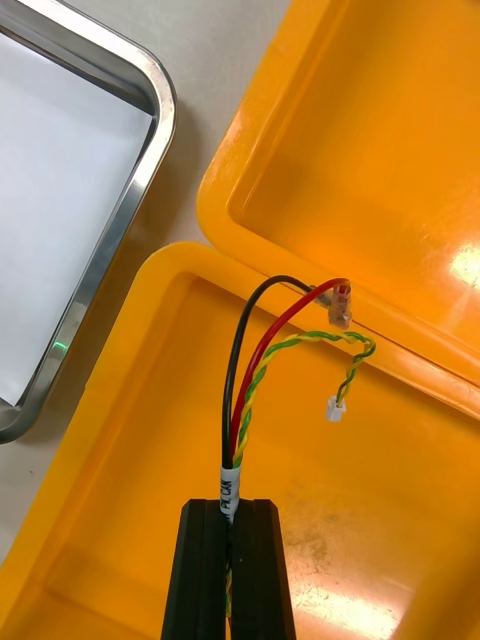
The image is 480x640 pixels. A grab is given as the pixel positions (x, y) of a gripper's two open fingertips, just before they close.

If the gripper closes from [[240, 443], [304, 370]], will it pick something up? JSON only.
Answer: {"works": false, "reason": "misses"}

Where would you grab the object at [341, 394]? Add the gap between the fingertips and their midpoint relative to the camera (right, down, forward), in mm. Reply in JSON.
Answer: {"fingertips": [[317, 380], [352, 409]], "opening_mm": 31, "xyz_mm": [68, 50, 259]}

